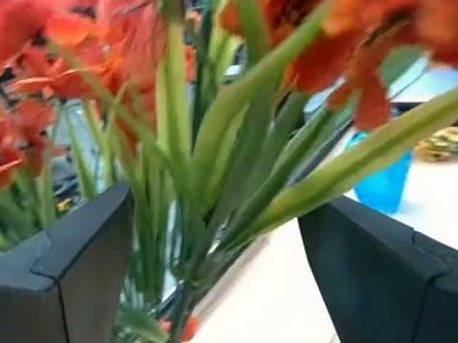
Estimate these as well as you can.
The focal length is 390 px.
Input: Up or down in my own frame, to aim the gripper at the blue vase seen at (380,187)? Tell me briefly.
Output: It's down.
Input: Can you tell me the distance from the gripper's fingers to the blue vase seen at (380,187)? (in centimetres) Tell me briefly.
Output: roughly 43.9cm
